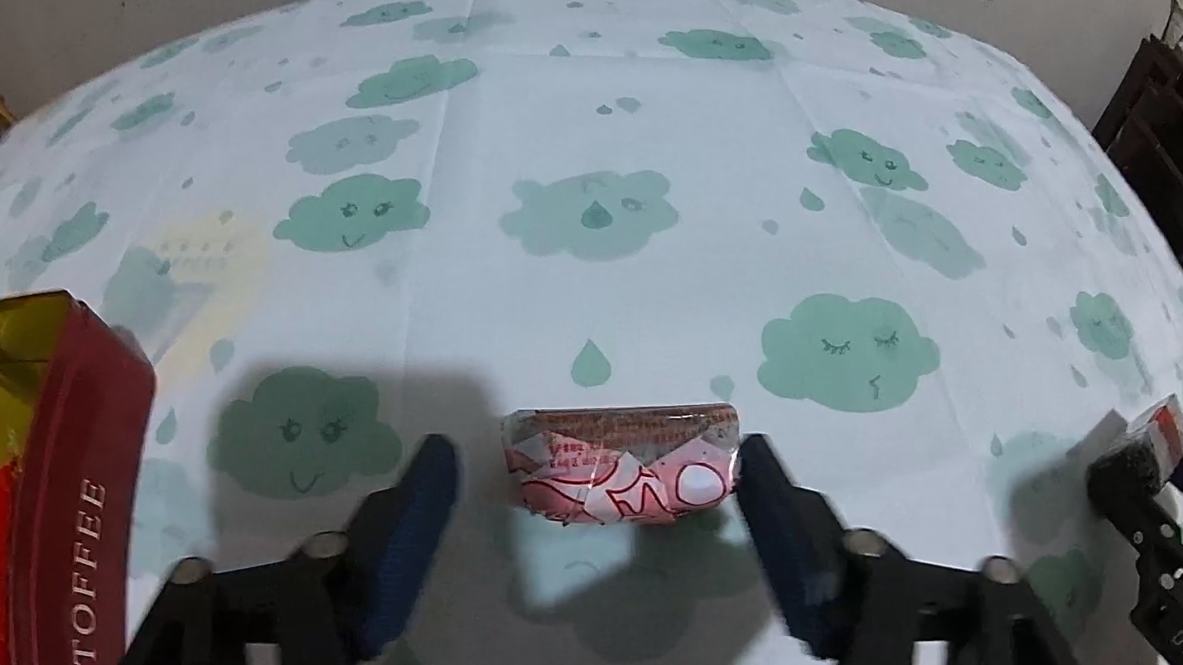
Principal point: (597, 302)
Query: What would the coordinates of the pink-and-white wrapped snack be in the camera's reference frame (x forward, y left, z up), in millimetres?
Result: 103, -5, -32
